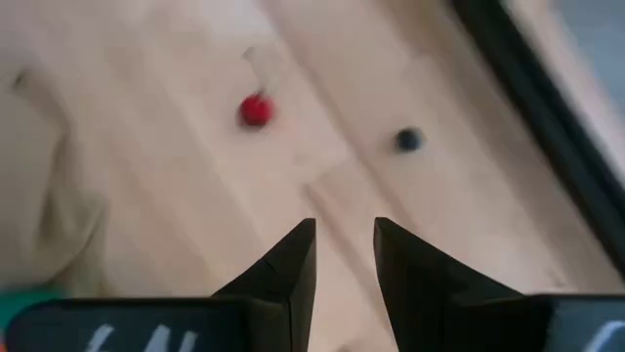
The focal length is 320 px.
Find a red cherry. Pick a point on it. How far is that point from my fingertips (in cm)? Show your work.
Where the fingertips would meet: at (348, 230), depth ≈ 10.9 cm
Red cherry: at (255, 108), depth ≈ 21.0 cm
Ahead = object depth - fingertip depth = 21.0 - 10.9 = 10.1 cm
Right of the fingertips ≈ -5.2 cm
Down from the fingertips ≈ -6.4 cm
Distance = sqrt(ahead^2 + right^2 + down^2) = sqrt(10.1^2 + (-5.2)^2 + (-6.4)^2) = 13.0 cm
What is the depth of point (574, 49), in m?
0.176
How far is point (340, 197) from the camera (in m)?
0.211
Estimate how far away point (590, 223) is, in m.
0.184
